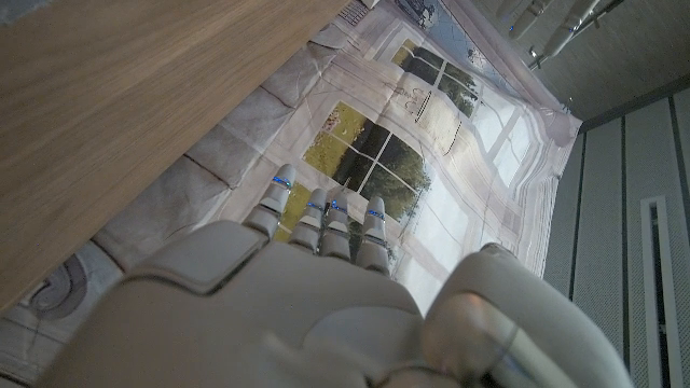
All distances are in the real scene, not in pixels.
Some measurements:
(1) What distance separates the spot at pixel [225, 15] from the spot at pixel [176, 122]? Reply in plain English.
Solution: The straight-line distance between the spot at pixel [225, 15] and the spot at pixel [176, 122] is 13.7 cm.
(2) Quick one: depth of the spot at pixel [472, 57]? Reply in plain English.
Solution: The estimated depth of the spot at pixel [472, 57] from the camera is 75.8 cm.
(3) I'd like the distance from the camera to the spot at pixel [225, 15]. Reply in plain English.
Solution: Measured from the camera, the spot at pixel [225, 15] is 27.1 cm away.
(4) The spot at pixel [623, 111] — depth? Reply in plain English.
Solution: In this image, the depth of the spot at pixel [623, 111] is roughly 149.2 cm.
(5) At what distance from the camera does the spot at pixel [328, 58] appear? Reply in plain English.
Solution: The spot at pixel [328, 58] sits 52.0 cm from the camera.
